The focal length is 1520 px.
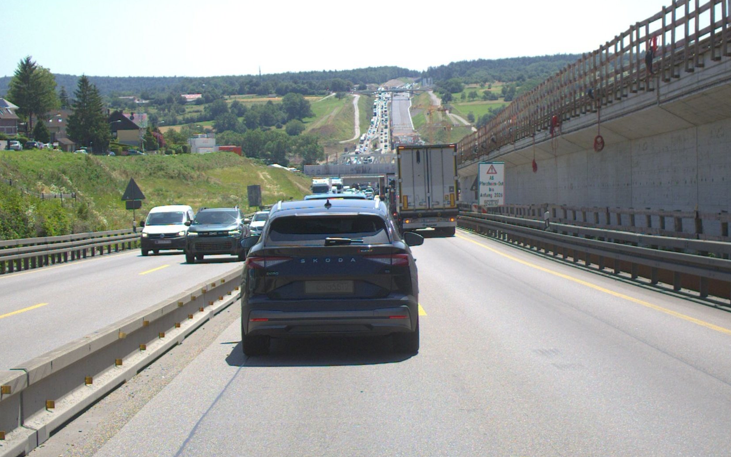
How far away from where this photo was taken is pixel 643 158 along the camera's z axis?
4972cm

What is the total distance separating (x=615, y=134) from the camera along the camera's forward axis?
51.8m

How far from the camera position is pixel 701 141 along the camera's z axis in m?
40.6

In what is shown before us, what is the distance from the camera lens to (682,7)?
122 feet

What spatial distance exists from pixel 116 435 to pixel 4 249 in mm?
31835

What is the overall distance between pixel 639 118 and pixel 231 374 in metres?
32.6

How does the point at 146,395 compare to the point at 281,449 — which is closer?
the point at 281,449

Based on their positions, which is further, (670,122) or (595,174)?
(595,174)

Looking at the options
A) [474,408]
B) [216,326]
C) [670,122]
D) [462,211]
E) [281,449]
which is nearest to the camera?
[281,449]

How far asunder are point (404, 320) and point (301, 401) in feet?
8.17

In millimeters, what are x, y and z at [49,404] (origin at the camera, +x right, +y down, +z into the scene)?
(-2134, 1180, 10249)

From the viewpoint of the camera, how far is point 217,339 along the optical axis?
18.0m

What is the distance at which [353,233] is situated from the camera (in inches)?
578

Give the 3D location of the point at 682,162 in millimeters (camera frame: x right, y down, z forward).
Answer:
(9026, -1879, 43269)

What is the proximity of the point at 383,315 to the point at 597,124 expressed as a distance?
39.5m

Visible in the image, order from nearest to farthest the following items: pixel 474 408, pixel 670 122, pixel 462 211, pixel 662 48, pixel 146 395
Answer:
1. pixel 474 408
2. pixel 146 395
3. pixel 662 48
4. pixel 670 122
5. pixel 462 211

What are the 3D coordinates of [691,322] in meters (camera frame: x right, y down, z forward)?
(4.21, 1.20, 19.56)

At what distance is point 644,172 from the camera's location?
162ft

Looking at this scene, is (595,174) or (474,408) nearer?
(474,408)

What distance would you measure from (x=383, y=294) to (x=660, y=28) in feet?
88.5

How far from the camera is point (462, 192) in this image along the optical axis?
214 ft

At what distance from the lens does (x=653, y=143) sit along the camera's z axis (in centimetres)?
4782

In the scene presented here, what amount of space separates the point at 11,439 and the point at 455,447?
9.24 ft
